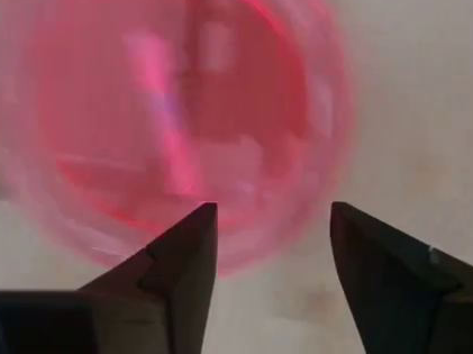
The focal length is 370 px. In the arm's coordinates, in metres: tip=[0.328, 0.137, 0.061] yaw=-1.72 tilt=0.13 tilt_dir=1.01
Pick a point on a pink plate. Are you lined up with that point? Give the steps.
Pink plate: at (157, 107)
Where the gripper would land: (276, 151)
Error right in the picture: about -0.057 m
Error up in the picture: about 0.020 m
Picture right, in the arm's axes = (cos(yaw), sin(yaw)) = (cos(-1.72), sin(-1.72)) = (-0.149, -0.989)
Picture up, in the arm's axes = (-sin(yaw), cos(yaw)) = (0.989, -0.149)
Move = error right * picture right + error up * picture up = -0.057 * (-0.149, -0.989) + 0.020 * (0.989, -0.149) = (0.028, 0.053) m
New position = tip + move = (0.328, 0.137) + (0.028, 0.053) = (0.356, 0.190) m
Distance to move = sqrt(0.028^2 + 0.053^2) = 0.060 m
Lined up (within 0.02 m)? 0.060 >= 0.02, so no
